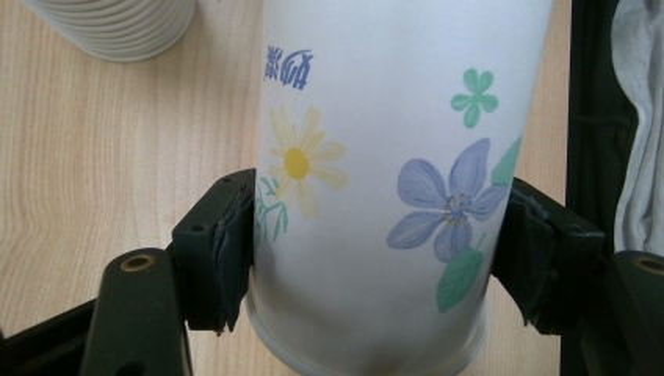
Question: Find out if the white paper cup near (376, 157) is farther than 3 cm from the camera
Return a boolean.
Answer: True

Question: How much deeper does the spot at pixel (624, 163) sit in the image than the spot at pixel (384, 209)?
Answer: Just about 14.6 cm.

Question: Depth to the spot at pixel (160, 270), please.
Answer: Looks like 6.5 cm.

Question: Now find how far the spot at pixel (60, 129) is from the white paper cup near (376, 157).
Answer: The distance is about 18.8 cm.

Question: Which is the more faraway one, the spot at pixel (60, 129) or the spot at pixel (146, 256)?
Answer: I'd go with the spot at pixel (60, 129).

